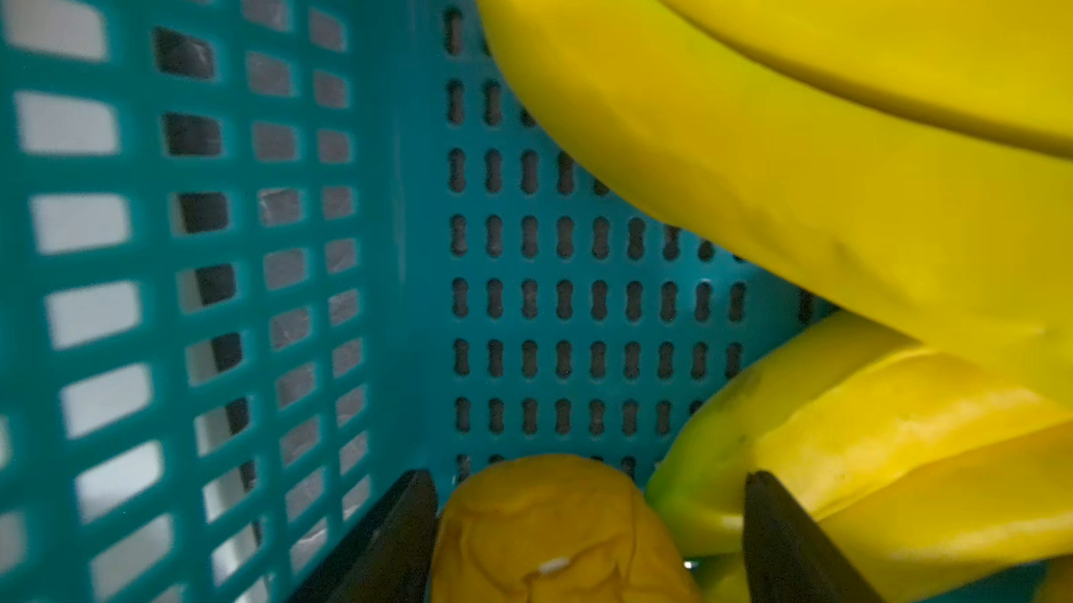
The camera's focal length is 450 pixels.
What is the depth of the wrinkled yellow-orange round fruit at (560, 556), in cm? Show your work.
True size: about 4.5 cm
Edges: (434, 556), (679, 556)
Size in the image = 679 - 434 = 245 px
Depth = focal length * true size / size in the image = 450 * 4.5 / 245 = 8.3 cm
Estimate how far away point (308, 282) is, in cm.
9.1
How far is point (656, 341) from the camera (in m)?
0.118
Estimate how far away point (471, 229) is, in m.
0.113
